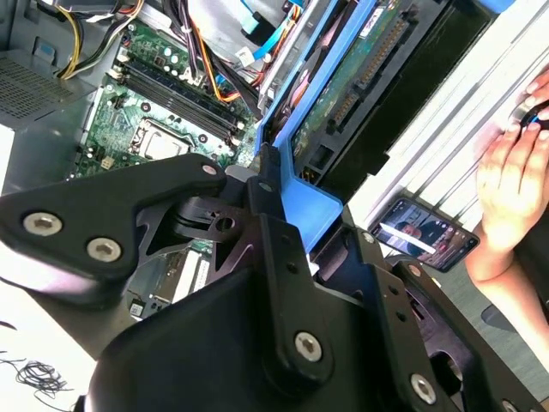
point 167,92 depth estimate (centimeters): 38.3
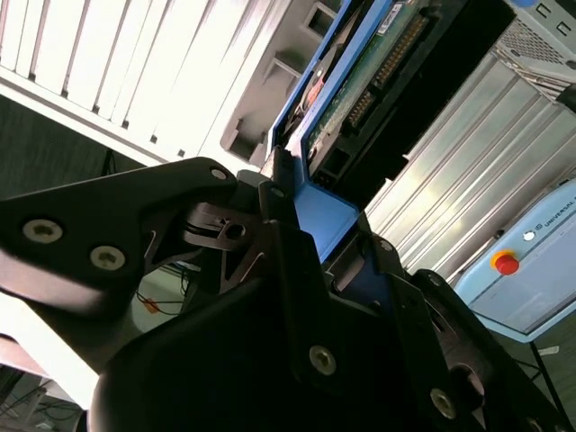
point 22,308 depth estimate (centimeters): 6.4
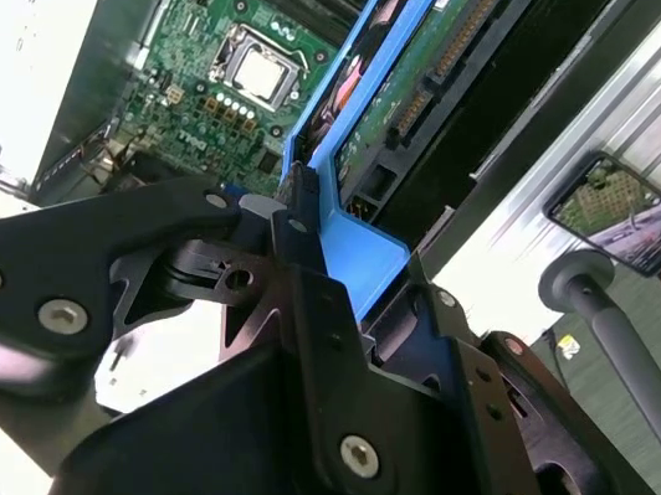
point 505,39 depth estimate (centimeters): 11.3
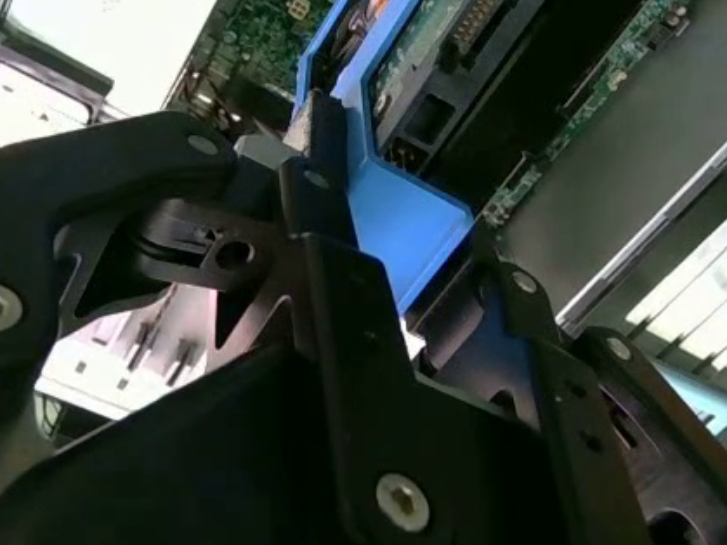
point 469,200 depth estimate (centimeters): 13.7
